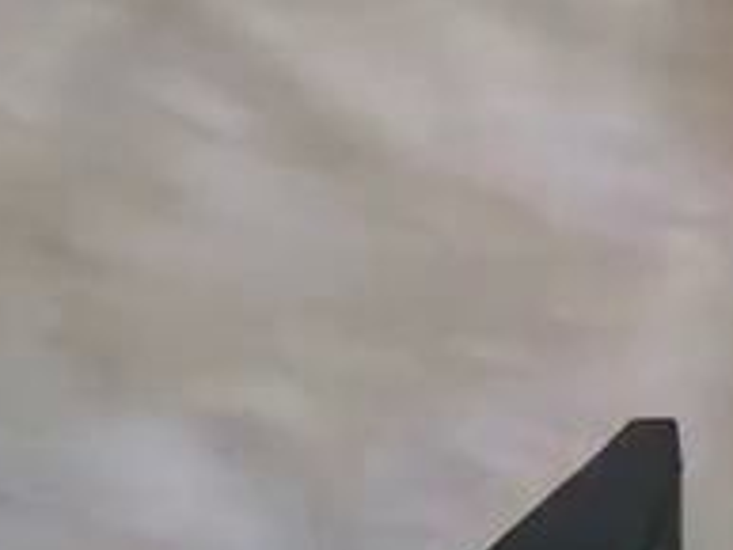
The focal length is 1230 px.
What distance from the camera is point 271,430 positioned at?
219mm

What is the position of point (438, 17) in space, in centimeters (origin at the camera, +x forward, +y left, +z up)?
(23.1, -1.4, 4.8)

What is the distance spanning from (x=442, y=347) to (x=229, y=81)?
6.0 cm

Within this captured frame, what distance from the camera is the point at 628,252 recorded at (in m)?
0.23

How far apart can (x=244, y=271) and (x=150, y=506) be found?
0.138ft

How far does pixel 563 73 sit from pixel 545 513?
16.2 centimetres

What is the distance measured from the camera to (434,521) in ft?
0.73

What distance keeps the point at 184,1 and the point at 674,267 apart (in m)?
0.10

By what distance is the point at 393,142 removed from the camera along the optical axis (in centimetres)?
22.7

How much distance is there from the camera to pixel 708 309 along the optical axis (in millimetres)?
234

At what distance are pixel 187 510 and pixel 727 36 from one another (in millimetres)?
136

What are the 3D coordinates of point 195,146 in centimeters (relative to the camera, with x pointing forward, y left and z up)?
(22.1, 2.8, 2.2)

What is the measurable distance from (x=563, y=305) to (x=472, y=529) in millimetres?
44

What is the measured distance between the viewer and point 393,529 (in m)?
0.22

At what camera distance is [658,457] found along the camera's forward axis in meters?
0.09

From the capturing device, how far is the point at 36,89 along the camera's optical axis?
0.22 m

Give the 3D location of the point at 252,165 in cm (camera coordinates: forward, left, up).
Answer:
(22.3, 1.9, 1.9)

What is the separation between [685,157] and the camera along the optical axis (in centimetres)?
23.6
